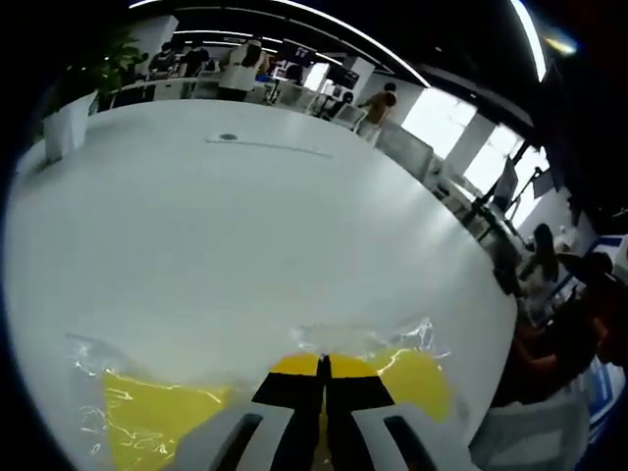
Q: How far apart, point to point, are pixel (351, 237) and pixel (283, 132)? Give it in cm. Roughly is fine.
A: 40 cm.
Q: Estimate depth: pixel (283, 132). Give it in cm. Roughly is fine.
A: 47 cm.
Q: checking depth order, pixel (453, 149) or pixel (302, 150) nearer the camera?
A: Pixel (302, 150).
Q: Between pixel (453, 149) and pixel (455, 166), what's the distance? Give it in cm. Roughly is fine.
A: 43 cm.
Q: So how far away from us is pixel (455, 166) in this picture? Give it in cm. Roughly is fine.
A: 371 cm.
